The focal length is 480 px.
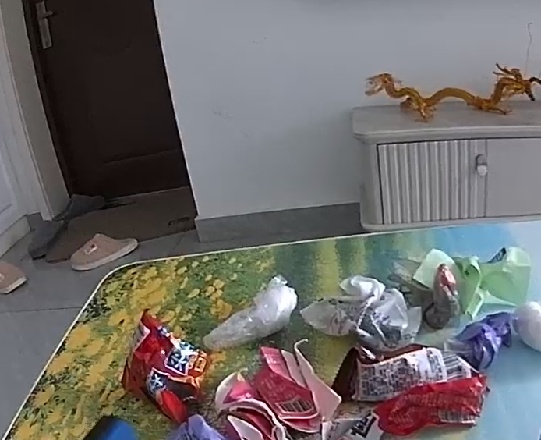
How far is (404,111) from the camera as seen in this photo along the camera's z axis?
1318 mm

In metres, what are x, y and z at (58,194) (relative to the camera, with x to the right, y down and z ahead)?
(-1.138, -0.158, 2.395)

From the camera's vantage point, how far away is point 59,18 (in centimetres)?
211.3

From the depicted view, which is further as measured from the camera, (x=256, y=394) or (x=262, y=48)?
(x=262, y=48)

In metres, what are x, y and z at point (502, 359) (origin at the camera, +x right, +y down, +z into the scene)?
(0.180, 0.107, 0.331)

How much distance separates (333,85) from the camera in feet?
4.702

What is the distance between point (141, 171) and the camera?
234.9 centimetres

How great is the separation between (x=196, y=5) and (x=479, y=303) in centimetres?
135.9

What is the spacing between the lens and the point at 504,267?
0.375m

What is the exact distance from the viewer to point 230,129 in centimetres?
157.0

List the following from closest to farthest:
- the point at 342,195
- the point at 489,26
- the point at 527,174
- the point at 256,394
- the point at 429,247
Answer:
the point at 256,394, the point at 429,247, the point at 527,174, the point at 489,26, the point at 342,195

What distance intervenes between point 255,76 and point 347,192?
1.591 ft

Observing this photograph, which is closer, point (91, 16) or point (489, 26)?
point (489, 26)

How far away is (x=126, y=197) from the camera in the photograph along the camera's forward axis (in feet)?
7.862

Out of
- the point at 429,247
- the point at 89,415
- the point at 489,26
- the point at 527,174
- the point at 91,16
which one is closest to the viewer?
the point at 89,415

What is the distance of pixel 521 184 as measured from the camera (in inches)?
46.40

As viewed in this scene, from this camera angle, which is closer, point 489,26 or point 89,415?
point 89,415

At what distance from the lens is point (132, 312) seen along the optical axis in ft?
1.669

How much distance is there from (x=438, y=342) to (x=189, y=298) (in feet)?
0.885

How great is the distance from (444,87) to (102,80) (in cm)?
161.3

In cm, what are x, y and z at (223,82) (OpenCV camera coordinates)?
(-16.0, -44.6, 150.8)

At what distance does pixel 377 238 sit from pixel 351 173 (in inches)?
40.10

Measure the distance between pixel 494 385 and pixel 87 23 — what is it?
7.705 ft
